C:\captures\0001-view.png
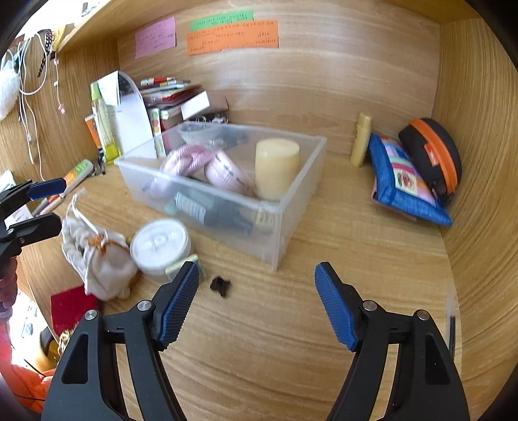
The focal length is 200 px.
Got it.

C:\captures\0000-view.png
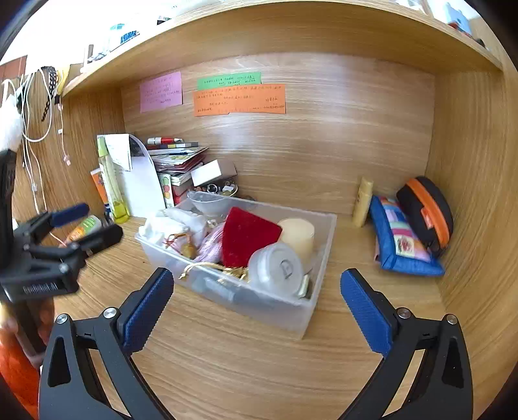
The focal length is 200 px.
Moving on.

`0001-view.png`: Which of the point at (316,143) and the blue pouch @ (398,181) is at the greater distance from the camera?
The point at (316,143)

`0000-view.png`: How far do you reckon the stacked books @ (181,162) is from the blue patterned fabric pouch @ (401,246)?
~40.5 cm

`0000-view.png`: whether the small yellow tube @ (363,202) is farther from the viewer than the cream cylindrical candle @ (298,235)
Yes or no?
Yes

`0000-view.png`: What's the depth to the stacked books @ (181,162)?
~35.6 cm

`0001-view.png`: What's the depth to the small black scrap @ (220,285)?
~16.9 cm

